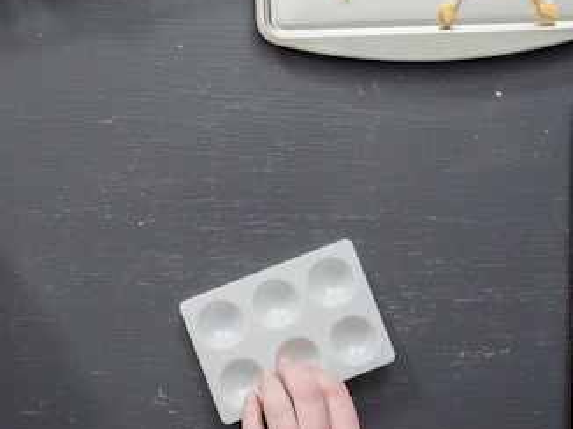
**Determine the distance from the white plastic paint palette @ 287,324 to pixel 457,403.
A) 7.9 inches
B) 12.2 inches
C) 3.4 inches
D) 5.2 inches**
D)

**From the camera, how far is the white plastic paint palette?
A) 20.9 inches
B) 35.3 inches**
B)

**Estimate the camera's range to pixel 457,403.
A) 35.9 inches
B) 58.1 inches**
A)

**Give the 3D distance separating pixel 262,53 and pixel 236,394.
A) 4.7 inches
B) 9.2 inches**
B)

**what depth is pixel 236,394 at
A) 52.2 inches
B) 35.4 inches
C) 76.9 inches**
B)

